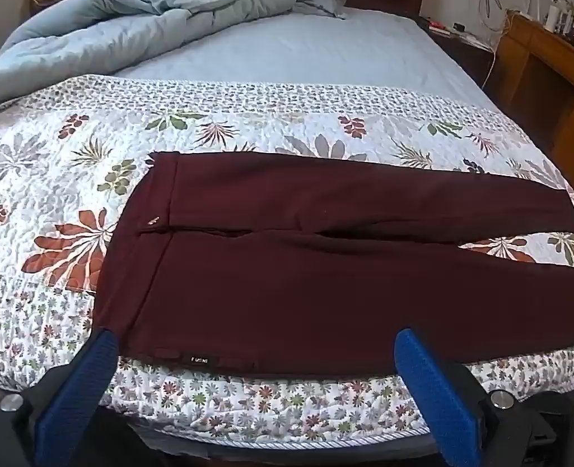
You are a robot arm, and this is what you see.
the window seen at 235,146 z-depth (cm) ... Not visible.
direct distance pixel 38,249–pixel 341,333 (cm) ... 38.8
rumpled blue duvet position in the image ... 157,11
